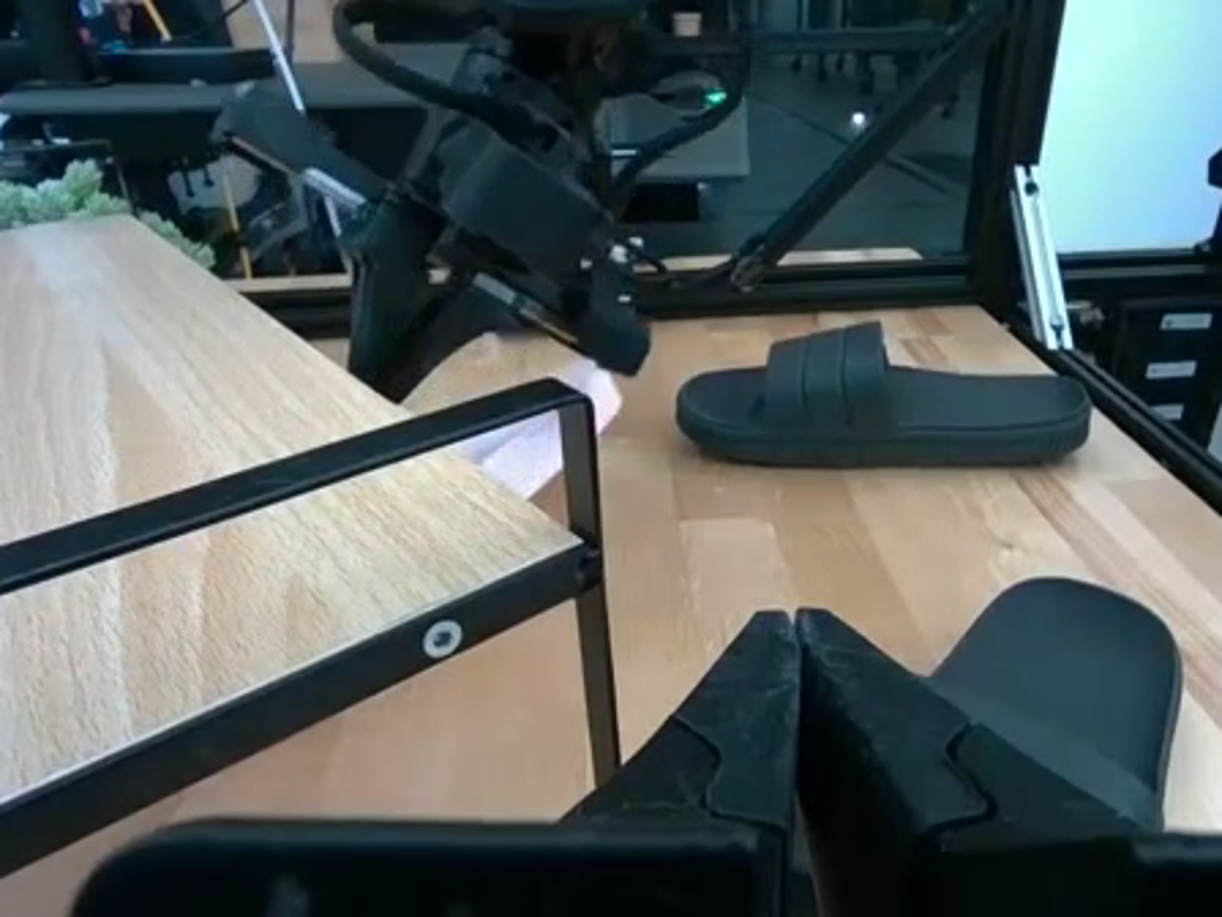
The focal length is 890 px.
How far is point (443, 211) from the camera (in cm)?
34.0
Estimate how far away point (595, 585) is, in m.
0.185
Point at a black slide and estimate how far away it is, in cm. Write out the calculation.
Location: (825, 410)
Edge pixels: (677, 394), (1084, 394)
Span in pixels = 1084 − 677 = 407 px
Real span ≈ 23.6 cm
Depth = focal length × real span ÷ span in pixels = 890 × 23.6 ÷ 407 = 51.6 cm
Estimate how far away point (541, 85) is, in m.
0.341
